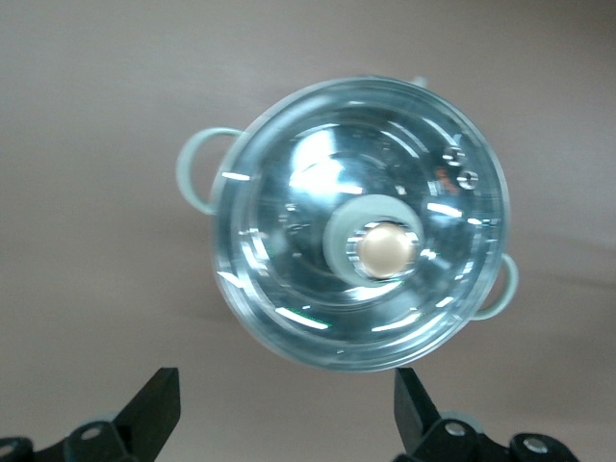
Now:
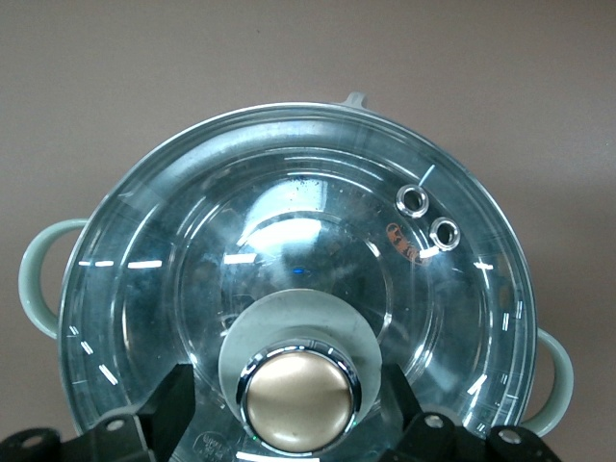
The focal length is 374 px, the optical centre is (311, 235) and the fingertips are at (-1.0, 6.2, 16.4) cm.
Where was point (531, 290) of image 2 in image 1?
[508, 225]
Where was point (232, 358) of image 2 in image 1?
[343, 228]
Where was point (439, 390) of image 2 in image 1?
[439, 268]
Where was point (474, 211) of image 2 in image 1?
[487, 170]
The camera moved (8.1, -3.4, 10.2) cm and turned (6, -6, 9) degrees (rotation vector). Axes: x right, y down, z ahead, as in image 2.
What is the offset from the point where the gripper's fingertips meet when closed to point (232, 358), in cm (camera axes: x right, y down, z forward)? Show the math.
Same point in image 1: (343, 228)
Lens distortion: small
Without the rotation = (343, 228) rotated by (-6, 6, -9) degrees = (385, 259)
Disparity in x = 385 - 232 = 153 px
Pixels from centre = 385 - 311 = 74 px
Depth = (focal length · move right - pixels from centre · move ahead) / disparity = (374 · 8.1 - 74 · 10.2) / 153 = (3029.4 - 754.8) / 153 = 2274.6 / 153 = 14.9 cm
Right of the camera = (x - centre x) · depth / focal length = (232 - 311) · 14.9 / 374 = -3.1 cm
Down from the camera = (y - centre y) · depth / focal length = (358 - 235) · 14.9 / 374 = 4.9 cm
Offset = (right, down, depth) - fingertips = (-3.1, 4.9, 14.9) - (-1.0, 6.2, 16.4) = (-2.1, -1.3, -1.5) cm
If I closed now, would that point be between the fingertips? maybe
